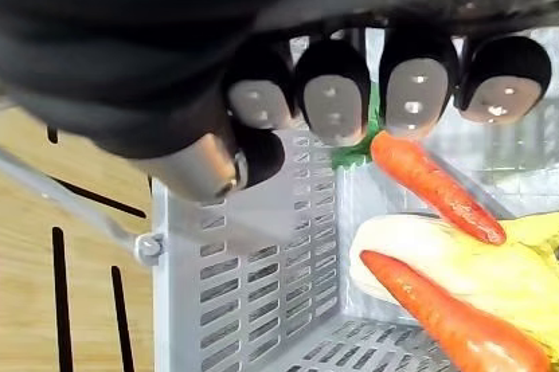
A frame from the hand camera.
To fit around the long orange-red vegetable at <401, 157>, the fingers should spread 3 cm.
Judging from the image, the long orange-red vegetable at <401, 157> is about 13 cm long.
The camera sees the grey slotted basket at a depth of 29 cm.
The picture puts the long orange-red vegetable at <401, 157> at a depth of 34 cm.
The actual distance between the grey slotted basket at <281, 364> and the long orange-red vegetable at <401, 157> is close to 18 cm.
